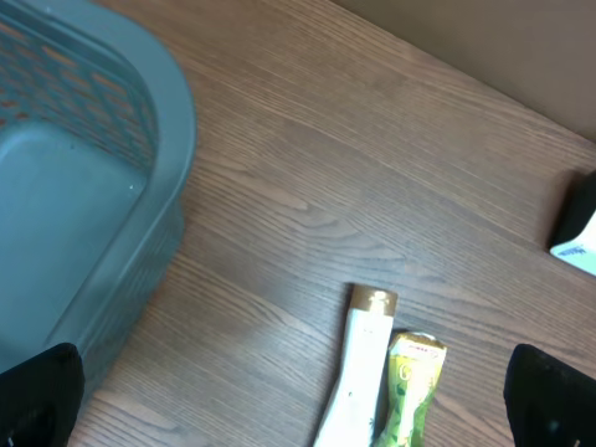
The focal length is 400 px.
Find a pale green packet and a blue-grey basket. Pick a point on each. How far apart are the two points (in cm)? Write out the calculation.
Pale green packet: at (416, 353), depth ≈ 41.9 cm
Blue-grey basket: at (10, 211), depth ≈ 43.9 cm
Offset in the image plane ≈ 46.3 cm
Depth offset = 43.9 − 41.9 = 2.0 cm
Total distance = √(offset in the image plane² + depth offset²) = √(46.3² + 2.0²) = 46.3 cm
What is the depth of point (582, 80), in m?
0.445
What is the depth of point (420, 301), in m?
0.469
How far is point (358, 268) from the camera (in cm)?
46.9
